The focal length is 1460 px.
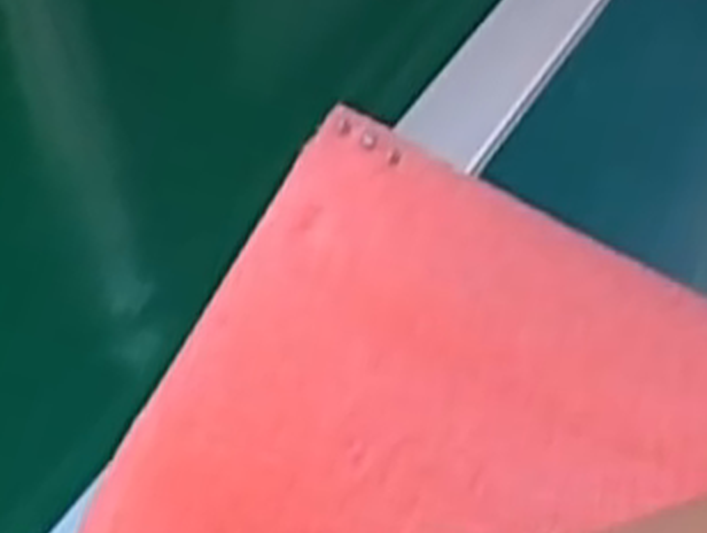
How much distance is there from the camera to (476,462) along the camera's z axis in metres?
0.391

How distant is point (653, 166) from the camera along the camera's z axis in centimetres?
54.2

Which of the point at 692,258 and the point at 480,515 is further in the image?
the point at 692,258

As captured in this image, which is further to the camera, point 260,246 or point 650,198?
point 650,198

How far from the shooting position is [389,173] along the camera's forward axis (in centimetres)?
42.4

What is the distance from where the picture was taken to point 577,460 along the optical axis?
1.302ft

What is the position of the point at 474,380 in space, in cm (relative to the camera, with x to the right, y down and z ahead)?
(3.3, 3.2, 40.3)

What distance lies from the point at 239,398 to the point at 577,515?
0.097m

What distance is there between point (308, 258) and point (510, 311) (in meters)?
0.060

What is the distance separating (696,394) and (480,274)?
71 mm

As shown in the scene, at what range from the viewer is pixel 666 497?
0.397m

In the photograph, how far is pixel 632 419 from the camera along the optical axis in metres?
0.406

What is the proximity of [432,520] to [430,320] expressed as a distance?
0.057 m

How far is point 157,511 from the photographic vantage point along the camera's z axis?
35.8 centimetres

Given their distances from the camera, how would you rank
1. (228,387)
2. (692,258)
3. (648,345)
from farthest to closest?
(692,258)
(648,345)
(228,387)

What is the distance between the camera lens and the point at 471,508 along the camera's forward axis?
0.387 meters

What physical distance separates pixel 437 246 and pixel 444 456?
0.064 metres

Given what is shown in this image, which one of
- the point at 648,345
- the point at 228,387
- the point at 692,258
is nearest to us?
the point at 228,387

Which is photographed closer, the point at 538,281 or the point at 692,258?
the point at 538,281

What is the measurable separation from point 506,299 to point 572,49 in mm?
178

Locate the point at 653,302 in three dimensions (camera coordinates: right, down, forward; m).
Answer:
(0.088, 0.010, 0.425)

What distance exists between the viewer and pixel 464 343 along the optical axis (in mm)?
408

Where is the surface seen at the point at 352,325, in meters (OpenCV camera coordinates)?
(0.000, 0.016, 0.400)
